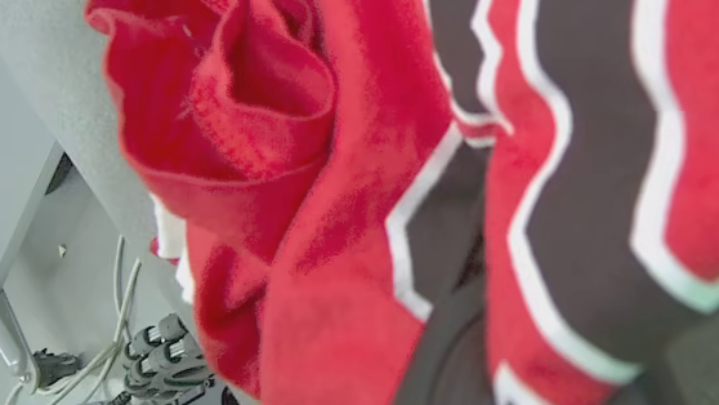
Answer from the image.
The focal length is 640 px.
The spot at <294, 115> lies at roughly 158 mm from the camera.
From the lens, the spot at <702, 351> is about 123 mm away.
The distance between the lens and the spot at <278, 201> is 155 mm.
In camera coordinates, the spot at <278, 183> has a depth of 153 mm.
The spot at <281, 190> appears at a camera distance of 154 mm.
